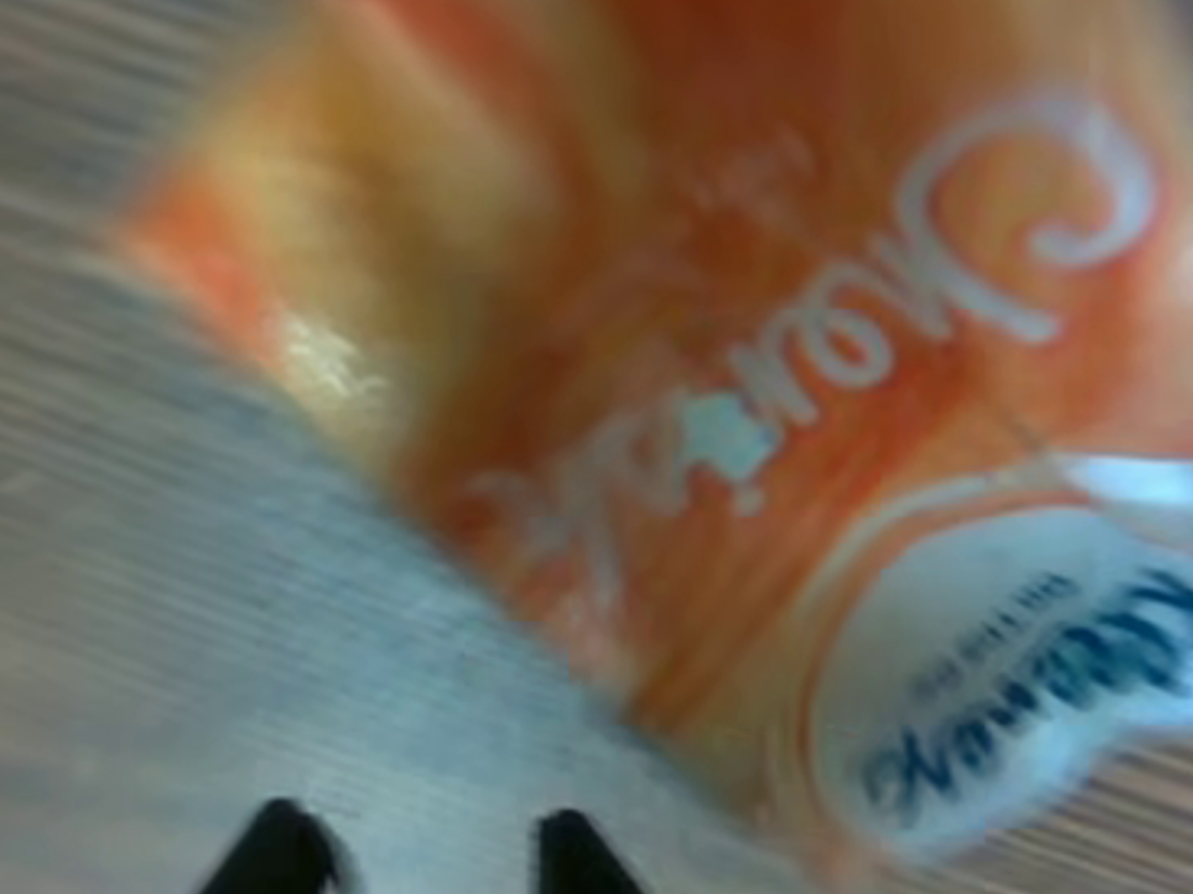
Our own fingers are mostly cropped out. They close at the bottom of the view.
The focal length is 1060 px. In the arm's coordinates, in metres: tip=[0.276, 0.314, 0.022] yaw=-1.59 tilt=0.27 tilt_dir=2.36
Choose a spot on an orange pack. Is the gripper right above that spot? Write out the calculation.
Orange pack: at (720, 216)
Where the gripper would land: (499, 656)
Error right in the image ≈ 0.017 m
Error up in the image ≈ 0.052 m
Image right, in the arm's axes = (cos(yaw), sin(yaw)) = (cos(-1.59), sin(-1.59)) = (-0.019, -1.000)
Image up, in the arm's axes = (-sin(yaw), cos(yaw)) = (1.000, -0.019)
Move = error right × image right + error up × image up = 0.017 × (-0.019, -1.000) + 0.052 × (1.000, -0.019) = (0.052, -0.018) m
New position = tip + move = (0.276, 0.314) + (0.052, -0.018) = (0.328, 0.296) m
Distance to move = √(0.052² + (-0.018)²) = 0.055 m
Lined up (within 0.02 m)? 0.055 ≥ 0.02, so no
